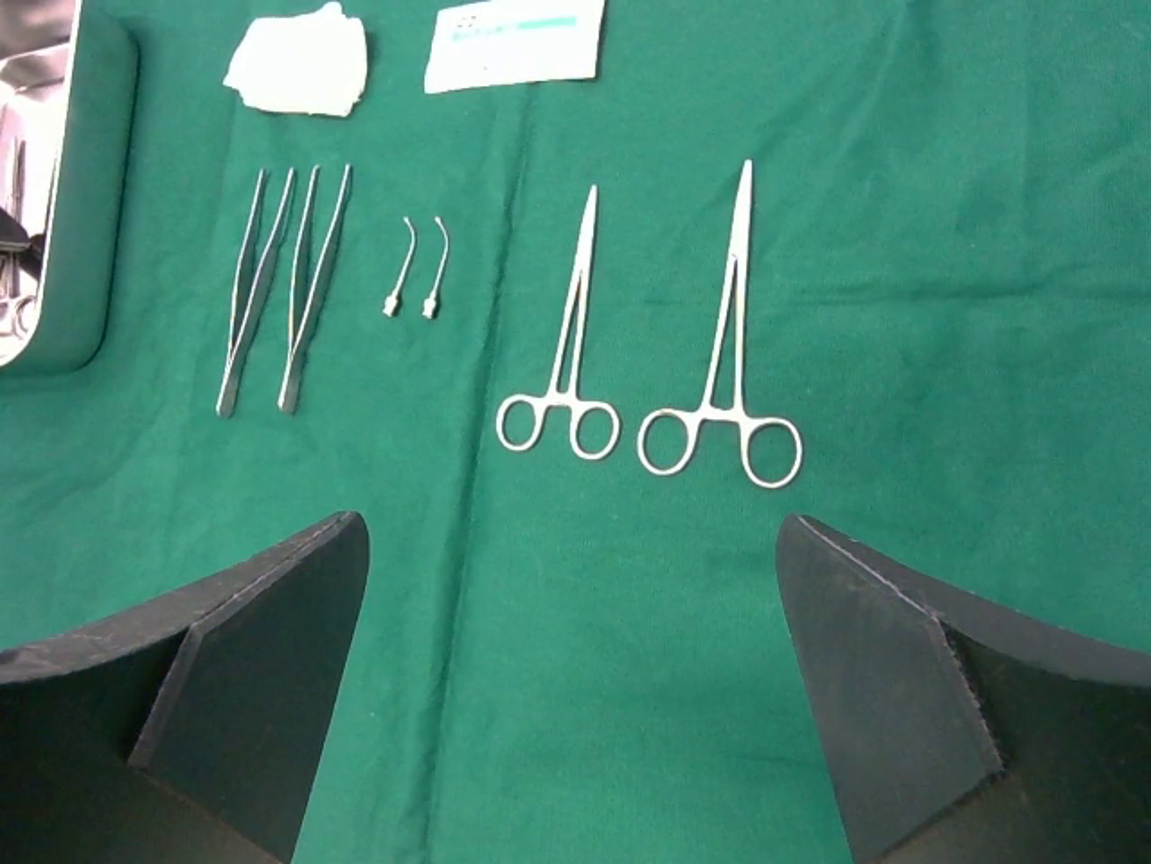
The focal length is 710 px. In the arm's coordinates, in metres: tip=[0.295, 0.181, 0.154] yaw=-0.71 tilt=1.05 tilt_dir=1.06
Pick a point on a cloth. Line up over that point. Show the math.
Cloth: at (572, 688)
Spot straight below the gripper: (686, 528)
Gap right in the image ≈ -0.050 m
Gap up in the image ≈ -0.066 m
Image right, in the arm's axes = (cos(yaw), sin(yaw)) = (cos(-0.71), sin(-0.71)) = (0.758, -0.652)
Image up, in the arm's axes = (-sin(yaw), cos(yaw)) = (0.652, 0.758)
Move = gap right × image right + gap up × image up = -0.050 × (0.758, -0.652) + (-0.066) × (0.652, 0.758) = (-0.081, -0.017) m
Goal = tip + move = (0.295, 0.181) + (-0.081, -0.017) = (0.214, 0.164) m
Distance to move = √((-0.081)² + (-0.017)²) = 0.083 m
Lined up before moving (within 0.02 m)? 0.083 ≥ 0.02, so no
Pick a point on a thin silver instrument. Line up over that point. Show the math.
Thin silver instrument: at (741, 225)
Spot straight below the gripper: (686, 528)
Gap right in the image ≈ 0.027 m
Gap up in the image ≈ 0.128 m
Image right, in the arm's axes = (cos(yaw), sin(yaw)) = (cos(-0.71), sin(-0.71)) = (0.758, -0.652)
Image up, in the arm's axes = (-sin(yaw), cos(yaw)) = (0.652, 0.758)
Move = gap right × image right + gap up × image up = 0.027 × (0.758, -0.652) + 0.128 × (0.652, 0.758) = (0.104, 0.079) m
Goal = tip + move = (0.295, 0.181) + (0.104, 0.079) = (0.399, 0.260) m
Distance to move = √(0.104² + 0.079²) = 0.131 m
Lined up before moving (within 0.02 m)? 0.131 ≥ 0.02, so no
